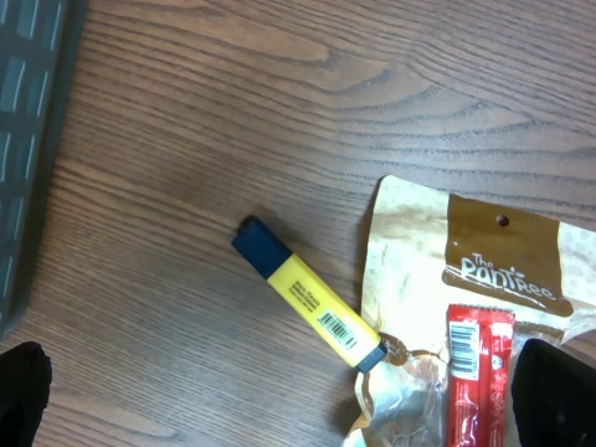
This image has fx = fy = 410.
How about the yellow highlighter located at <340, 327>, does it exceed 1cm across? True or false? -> true
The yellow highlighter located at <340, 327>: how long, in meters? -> Maybe 0.120m.
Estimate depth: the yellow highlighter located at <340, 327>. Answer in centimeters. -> I'd say 25.5cm.
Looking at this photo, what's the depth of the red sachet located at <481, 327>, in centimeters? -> Close to 23.1cm.
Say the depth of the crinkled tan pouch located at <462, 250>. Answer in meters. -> I'd estimate 0.231m.
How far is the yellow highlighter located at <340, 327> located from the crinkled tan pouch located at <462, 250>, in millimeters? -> About 86mm.
